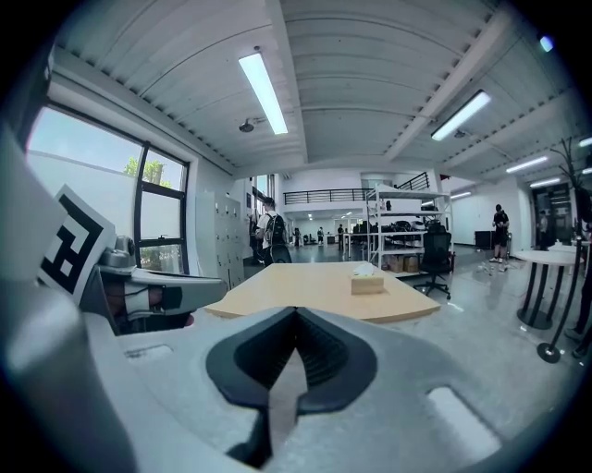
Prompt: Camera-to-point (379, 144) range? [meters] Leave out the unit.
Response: 2.38

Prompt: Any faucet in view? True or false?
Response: false

